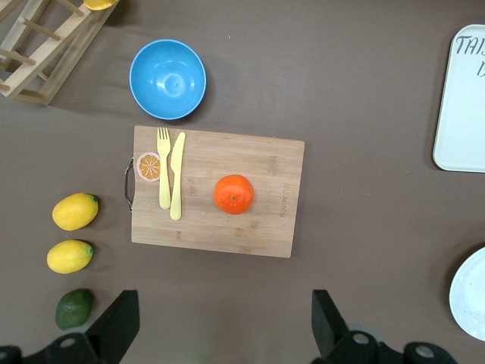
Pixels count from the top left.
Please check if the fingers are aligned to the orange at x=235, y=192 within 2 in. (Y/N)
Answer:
Y.
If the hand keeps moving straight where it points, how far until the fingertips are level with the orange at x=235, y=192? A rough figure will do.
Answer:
14 in.
